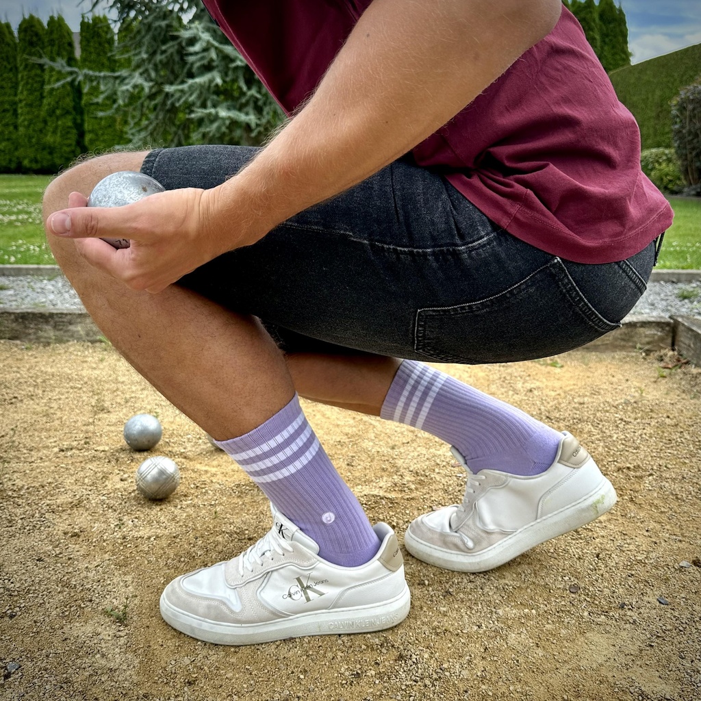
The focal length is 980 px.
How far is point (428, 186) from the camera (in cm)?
97.0
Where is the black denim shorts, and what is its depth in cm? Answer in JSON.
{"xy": [405, 272], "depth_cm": 95.8}
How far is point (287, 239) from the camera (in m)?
0.97
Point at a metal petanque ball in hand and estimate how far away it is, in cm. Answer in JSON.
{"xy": [122, 194], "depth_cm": 93.7}
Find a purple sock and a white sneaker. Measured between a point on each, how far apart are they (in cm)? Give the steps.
Purple sock: pixel (469, 420), depth ≈ 120.3 cm
White sneaker: pixel (289, 591), depth ≈ 109.8 cm
Offset in the image plane ≈ 28.3 cm
Depth offset = 120.3 − 109.8 = 10.5 cm
Straight-line distance = √(offset in the image plane² + depth offset²) = √(28.3² + 10.5²) = 30.2 cm
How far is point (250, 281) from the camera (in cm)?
100.4
